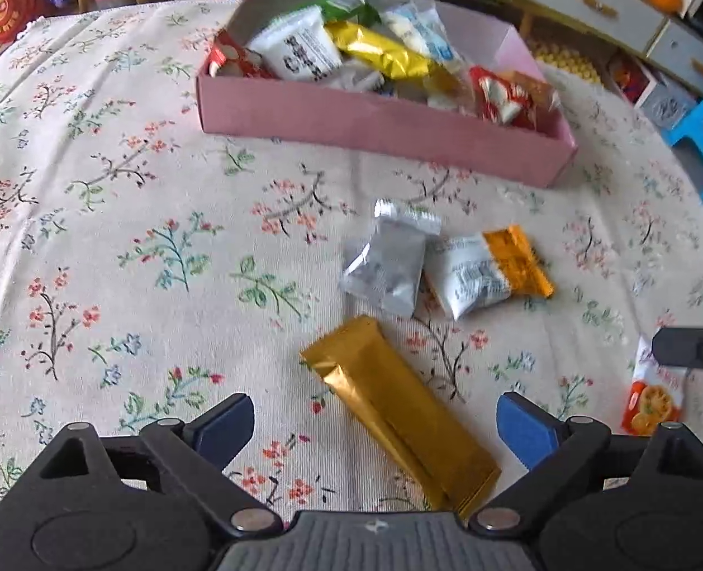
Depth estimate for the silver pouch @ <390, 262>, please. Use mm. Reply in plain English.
194 mm, roughly.

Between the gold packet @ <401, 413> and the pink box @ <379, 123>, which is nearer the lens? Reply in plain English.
The gold packet is in front.

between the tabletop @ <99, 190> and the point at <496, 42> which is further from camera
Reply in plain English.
Farther: the point at <496, 42>

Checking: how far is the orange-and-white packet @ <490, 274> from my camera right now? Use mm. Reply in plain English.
That's 204 mm.

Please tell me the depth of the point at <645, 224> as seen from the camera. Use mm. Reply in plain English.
277 mm, roughly.

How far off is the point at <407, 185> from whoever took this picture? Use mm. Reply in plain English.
241 mm or so.

